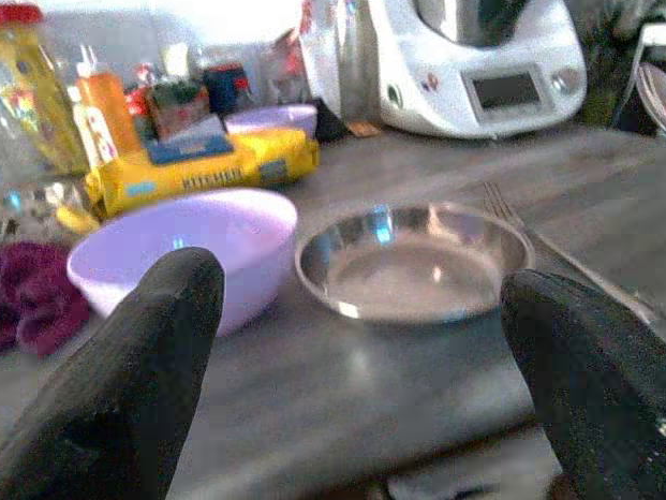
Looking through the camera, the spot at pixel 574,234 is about 0.35 m away.
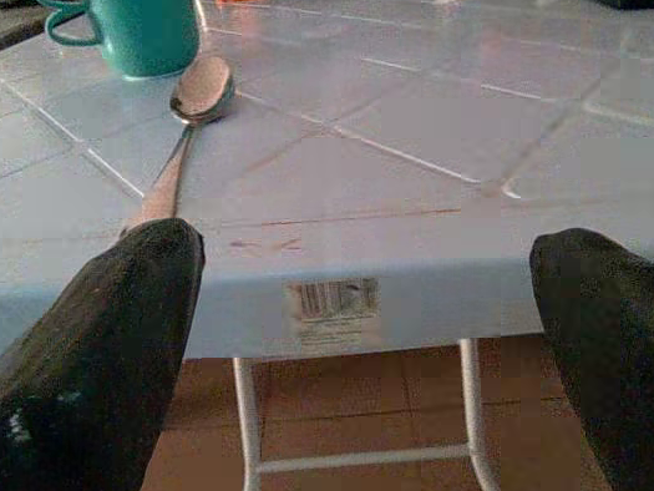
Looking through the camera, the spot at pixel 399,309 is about 0.18 m away.
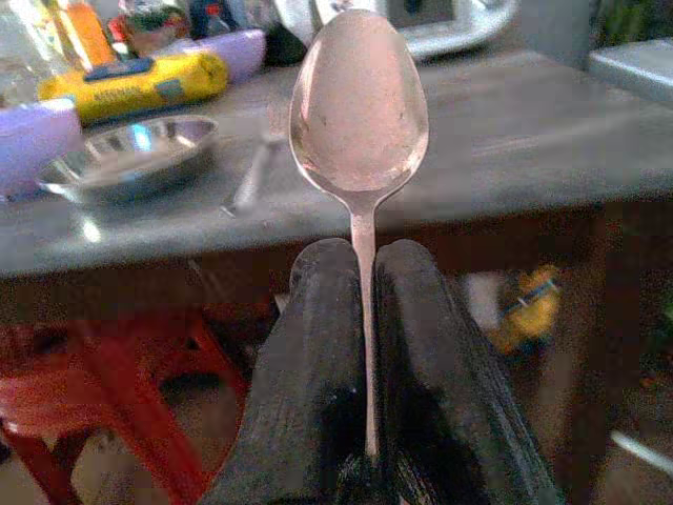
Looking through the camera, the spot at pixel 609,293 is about 0.32 m away.
